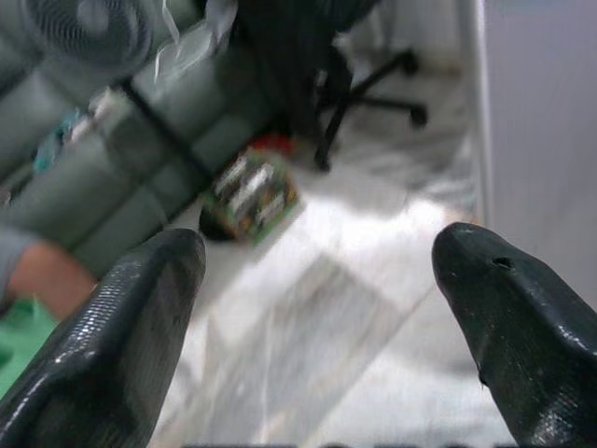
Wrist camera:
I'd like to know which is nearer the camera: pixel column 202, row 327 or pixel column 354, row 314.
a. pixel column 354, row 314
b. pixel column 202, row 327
a
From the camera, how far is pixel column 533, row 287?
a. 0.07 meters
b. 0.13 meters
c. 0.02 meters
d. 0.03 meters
a
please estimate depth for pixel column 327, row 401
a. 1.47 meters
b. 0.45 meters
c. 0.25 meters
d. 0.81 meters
d
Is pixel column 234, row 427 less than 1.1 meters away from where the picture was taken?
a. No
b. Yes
b
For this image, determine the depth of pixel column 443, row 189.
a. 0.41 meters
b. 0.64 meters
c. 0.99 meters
c
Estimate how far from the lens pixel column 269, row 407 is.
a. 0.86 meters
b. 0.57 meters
a
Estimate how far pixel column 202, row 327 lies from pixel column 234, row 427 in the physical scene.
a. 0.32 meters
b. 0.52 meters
a
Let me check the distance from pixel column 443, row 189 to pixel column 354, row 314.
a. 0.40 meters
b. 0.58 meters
a
